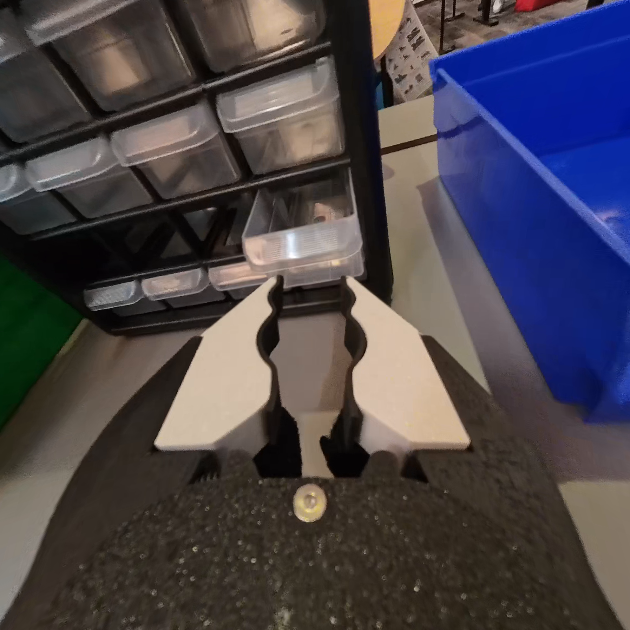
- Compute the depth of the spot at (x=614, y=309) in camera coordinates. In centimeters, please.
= 9.1
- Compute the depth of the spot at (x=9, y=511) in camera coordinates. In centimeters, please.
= 19.6
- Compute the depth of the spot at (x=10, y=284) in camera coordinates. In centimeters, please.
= 25.1
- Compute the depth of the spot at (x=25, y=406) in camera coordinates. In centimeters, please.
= 25.6
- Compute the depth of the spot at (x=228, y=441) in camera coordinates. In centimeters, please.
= 6.5
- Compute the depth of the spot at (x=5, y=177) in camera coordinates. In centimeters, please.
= 15.7
